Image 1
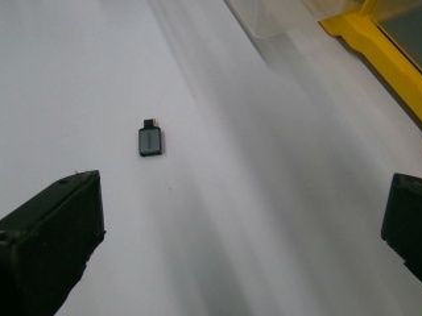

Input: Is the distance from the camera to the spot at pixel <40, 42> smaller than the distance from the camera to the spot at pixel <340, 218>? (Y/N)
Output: N
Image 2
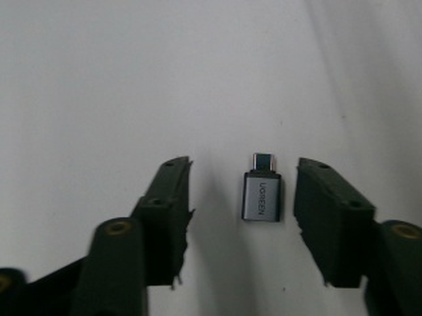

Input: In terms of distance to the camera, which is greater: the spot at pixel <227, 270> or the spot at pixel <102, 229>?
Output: the spot at pixel <227, 270>
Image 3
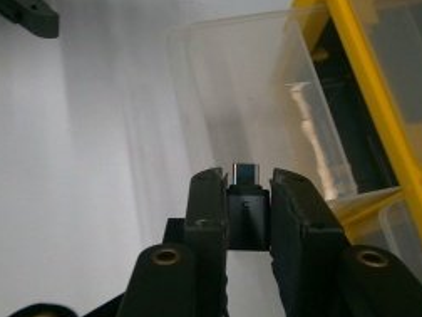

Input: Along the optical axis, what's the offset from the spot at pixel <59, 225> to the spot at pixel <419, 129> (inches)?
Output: -4.0 in
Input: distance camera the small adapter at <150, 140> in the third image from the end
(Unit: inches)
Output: 7.5 in
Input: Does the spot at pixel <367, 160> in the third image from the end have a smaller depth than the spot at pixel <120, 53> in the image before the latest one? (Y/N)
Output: N
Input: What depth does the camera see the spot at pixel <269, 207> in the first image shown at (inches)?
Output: 6.9 in
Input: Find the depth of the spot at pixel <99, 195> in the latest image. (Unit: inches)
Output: 10.9 in
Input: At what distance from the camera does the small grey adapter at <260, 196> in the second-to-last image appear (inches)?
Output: 4.3 in
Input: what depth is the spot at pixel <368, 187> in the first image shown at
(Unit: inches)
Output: 7.1 in
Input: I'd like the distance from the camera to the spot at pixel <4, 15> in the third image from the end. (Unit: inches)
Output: 9.8 in
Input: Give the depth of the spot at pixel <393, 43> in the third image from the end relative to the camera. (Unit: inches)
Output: 8.0 in
